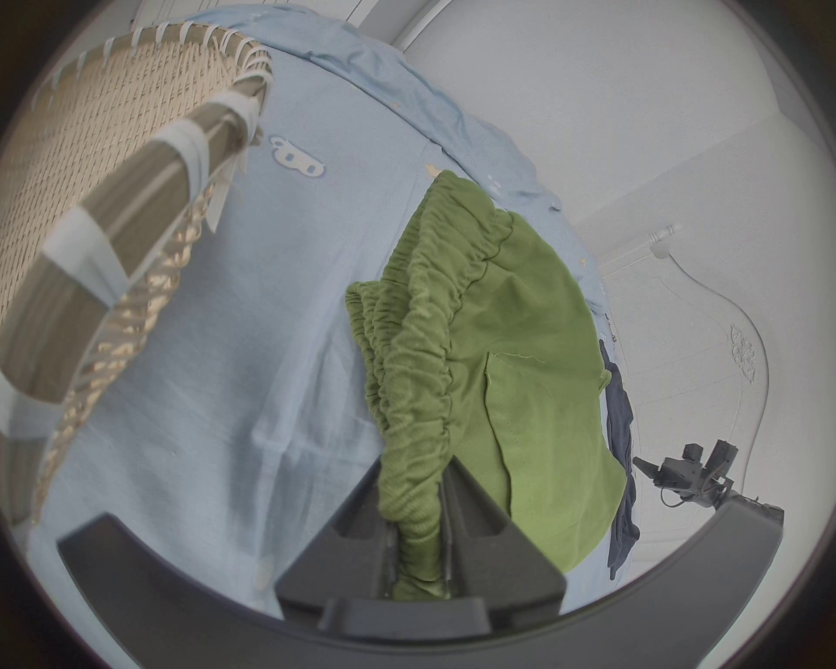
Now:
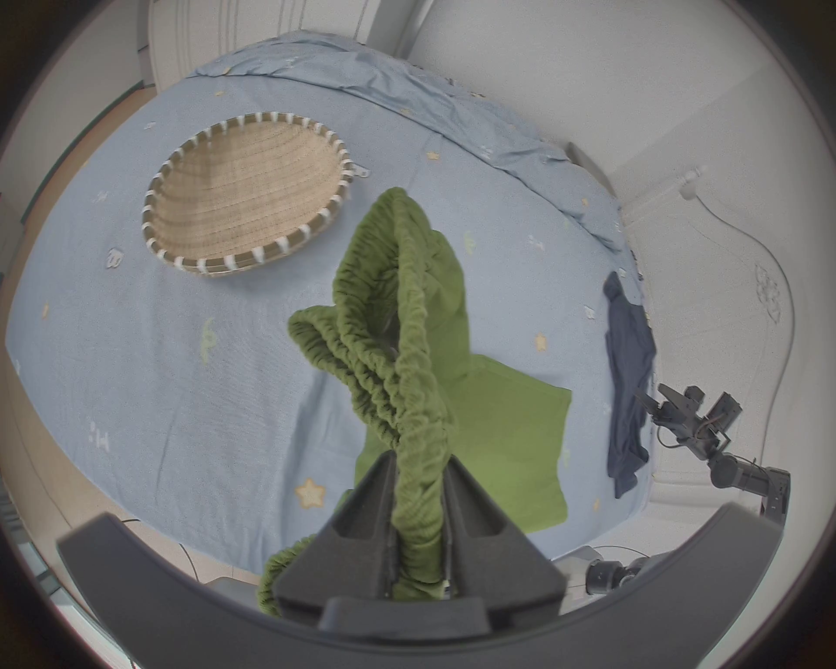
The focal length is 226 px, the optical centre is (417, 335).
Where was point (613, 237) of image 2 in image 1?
[601, 301]
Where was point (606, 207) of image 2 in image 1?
[594, 267]
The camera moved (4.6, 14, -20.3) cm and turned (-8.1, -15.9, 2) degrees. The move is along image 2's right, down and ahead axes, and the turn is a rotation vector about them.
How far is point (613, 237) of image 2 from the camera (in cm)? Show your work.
Same point in image 1: (601, 301)
Lens distortion: too large to triangulate
Estimated depth ≈ 61.0 cm
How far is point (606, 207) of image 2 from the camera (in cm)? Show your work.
Same point in image 1: (594, 267)
Lens distortion: too large to triangulate
Estimated depth ≈ 61.0 cm
